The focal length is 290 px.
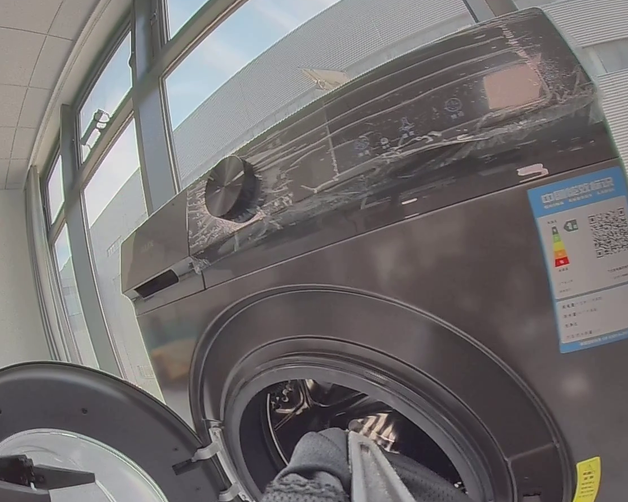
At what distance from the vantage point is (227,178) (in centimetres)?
26.3

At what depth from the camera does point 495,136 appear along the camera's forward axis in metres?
0.156

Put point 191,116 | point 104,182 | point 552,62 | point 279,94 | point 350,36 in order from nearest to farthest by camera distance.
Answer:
point 552,62 < point 350,36 < point 279,94 < point 191,116 < point 104,182

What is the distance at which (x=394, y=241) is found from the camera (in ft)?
0.661

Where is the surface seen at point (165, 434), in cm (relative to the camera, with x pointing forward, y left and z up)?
(31.4, 19.6, -23.1)

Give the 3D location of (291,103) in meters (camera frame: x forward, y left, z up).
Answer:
(1.063, 0.091, 0.563)

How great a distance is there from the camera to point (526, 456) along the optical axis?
0.523 feet

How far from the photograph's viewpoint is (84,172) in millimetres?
2062

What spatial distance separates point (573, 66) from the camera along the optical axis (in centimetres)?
12.6

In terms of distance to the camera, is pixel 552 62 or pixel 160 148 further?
pixel 160 148

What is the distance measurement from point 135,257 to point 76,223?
8.341 feet

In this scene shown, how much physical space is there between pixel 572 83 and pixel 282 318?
0.944 feet

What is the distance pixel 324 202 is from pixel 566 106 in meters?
0.176

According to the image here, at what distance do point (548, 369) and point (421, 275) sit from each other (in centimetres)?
11.1

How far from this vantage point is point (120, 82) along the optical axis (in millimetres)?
1673

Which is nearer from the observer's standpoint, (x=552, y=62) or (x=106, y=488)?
(x=552, y=62)

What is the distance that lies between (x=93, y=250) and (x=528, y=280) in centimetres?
277.2

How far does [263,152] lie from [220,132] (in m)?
1.162

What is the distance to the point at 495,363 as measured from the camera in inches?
6.75

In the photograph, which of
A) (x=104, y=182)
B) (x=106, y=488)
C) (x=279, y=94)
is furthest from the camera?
(x=104, y=182)

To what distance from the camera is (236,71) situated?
1207 mm

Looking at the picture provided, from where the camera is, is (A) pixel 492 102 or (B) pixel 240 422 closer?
(A) pixel 492 102

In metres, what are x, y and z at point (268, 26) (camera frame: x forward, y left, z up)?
(1.112, 0.208, 0.976)
